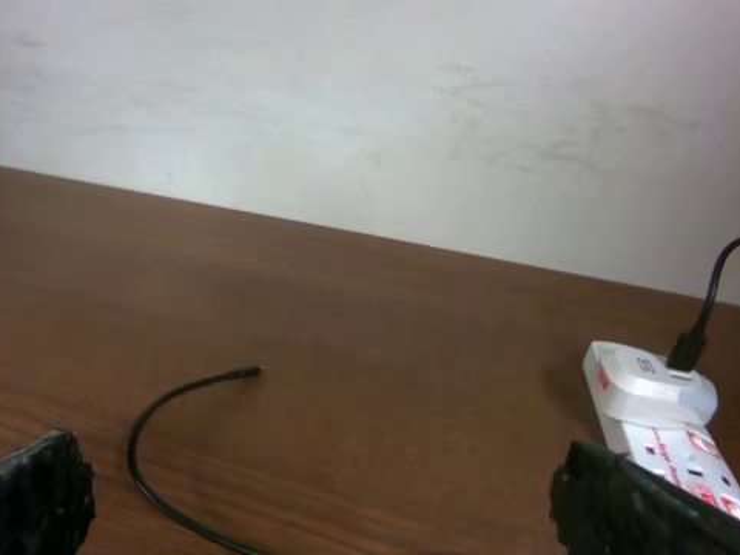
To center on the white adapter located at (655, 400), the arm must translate right.
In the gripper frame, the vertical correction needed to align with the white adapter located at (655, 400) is 0.137 m down.
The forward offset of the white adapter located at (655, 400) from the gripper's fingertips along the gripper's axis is 0.191 m.
